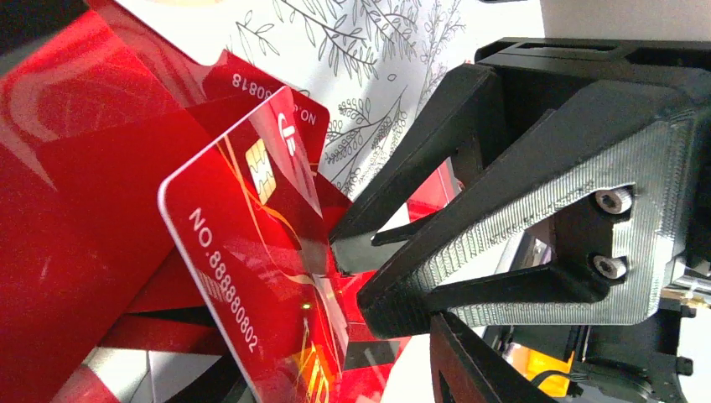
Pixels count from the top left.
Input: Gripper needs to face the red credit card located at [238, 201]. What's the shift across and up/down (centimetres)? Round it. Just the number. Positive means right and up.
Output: (-2, 4)
